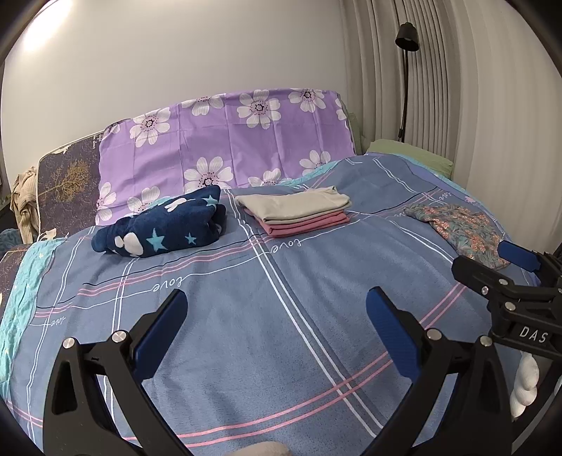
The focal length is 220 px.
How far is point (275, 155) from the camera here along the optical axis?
105.7cm

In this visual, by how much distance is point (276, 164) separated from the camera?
41.49 inches

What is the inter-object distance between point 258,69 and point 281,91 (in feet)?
0.73

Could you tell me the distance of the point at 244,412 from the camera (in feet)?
0.57

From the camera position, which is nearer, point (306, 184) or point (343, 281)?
point (343, 281)

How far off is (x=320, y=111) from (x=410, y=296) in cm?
115.2

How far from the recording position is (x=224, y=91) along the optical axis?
1.02 meters

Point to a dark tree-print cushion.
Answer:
[66,182]

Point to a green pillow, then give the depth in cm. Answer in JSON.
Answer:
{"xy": [411, 154], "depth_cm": 89.4}

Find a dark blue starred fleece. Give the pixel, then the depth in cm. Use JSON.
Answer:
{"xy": [164, 228], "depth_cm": 45.2}

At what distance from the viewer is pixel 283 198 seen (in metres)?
0.50

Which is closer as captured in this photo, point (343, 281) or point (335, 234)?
point (343, 281)

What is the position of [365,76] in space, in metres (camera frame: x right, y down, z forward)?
(0.582, -1.026, 1.110)

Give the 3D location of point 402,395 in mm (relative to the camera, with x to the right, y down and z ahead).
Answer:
(146, 198, 167)

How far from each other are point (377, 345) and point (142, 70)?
1.47m

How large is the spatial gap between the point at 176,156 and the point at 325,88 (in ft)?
3.48

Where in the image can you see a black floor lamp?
(407, 38)

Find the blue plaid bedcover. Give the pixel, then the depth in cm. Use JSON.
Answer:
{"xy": [245, 350], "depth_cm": 24.3}

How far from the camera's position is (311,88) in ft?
3.94

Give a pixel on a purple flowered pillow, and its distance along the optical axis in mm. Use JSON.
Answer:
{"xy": [224, 140], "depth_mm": 982}

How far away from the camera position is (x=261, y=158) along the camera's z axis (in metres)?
1.04

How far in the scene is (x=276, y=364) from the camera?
0.742 feet
